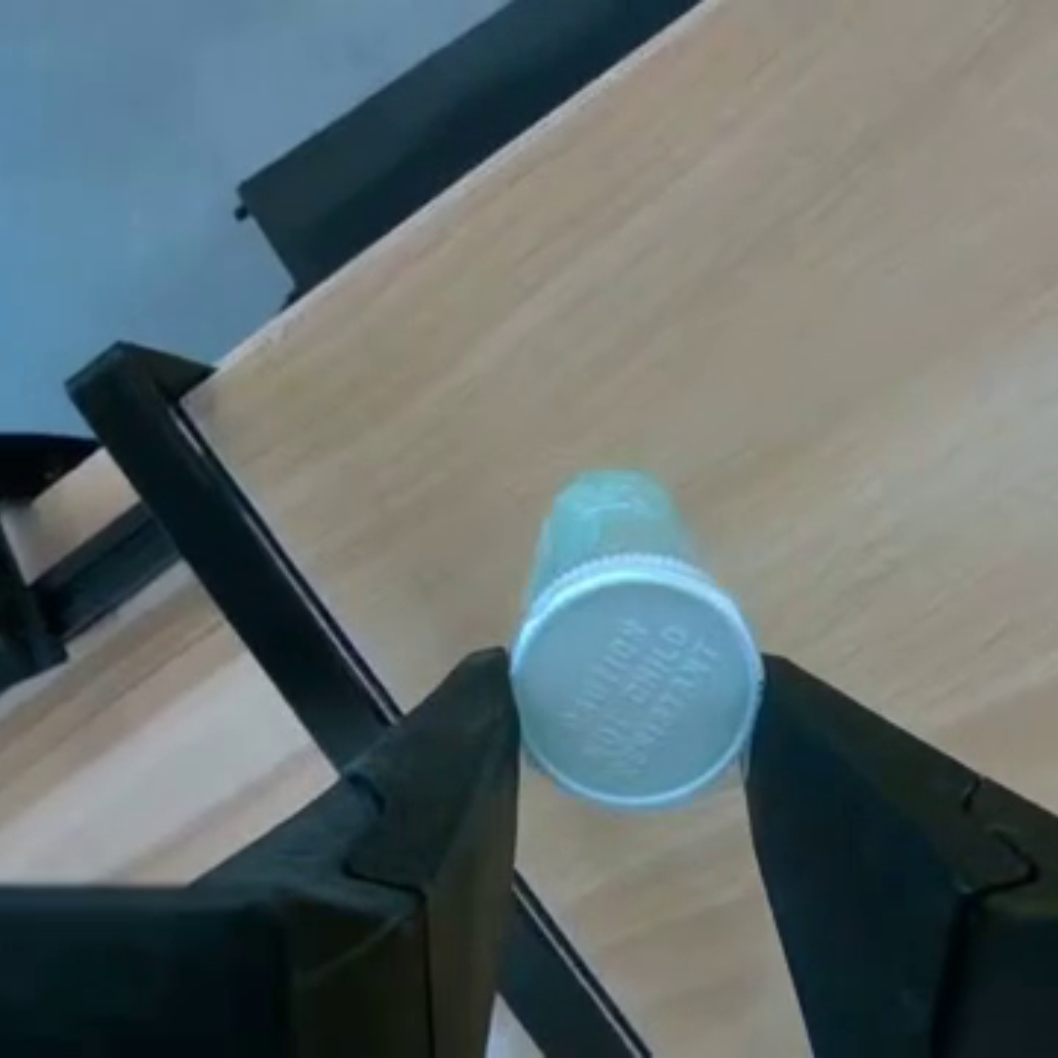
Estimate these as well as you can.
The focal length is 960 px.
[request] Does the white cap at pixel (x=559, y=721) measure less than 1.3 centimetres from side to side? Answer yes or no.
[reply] No.
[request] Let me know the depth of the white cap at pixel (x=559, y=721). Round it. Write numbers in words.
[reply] Ten centimetres.
